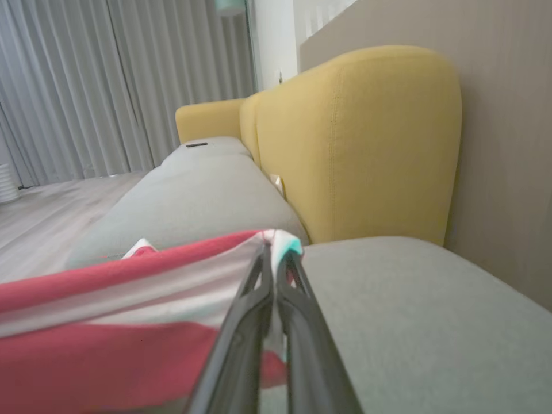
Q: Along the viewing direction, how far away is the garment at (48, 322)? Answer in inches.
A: 5.8 inches.
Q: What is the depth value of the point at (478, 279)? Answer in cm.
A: 35.1 centimetres.
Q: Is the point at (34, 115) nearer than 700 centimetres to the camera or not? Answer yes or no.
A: Yes.
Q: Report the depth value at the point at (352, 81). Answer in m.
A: 0.535 metres.
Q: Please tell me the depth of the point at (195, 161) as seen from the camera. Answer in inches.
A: 54.4 inches.
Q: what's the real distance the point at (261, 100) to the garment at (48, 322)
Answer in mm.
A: 1433 millimetres.
